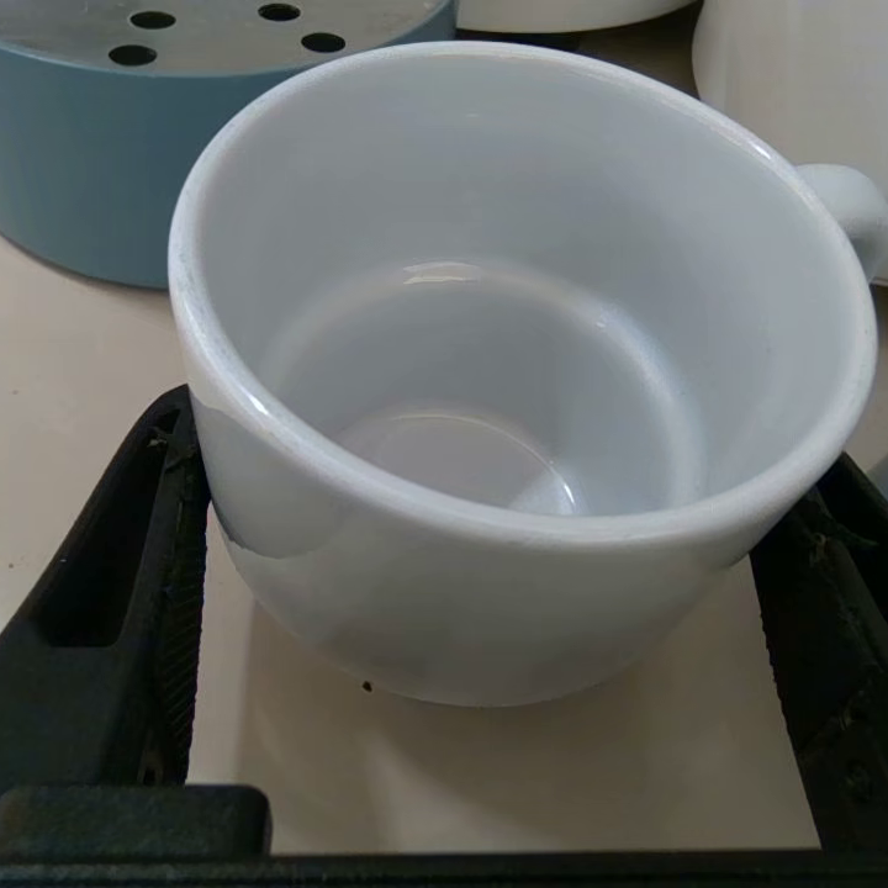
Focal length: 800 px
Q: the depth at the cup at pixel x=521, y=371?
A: 13.5 cm
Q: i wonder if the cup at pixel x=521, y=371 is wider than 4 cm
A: yes
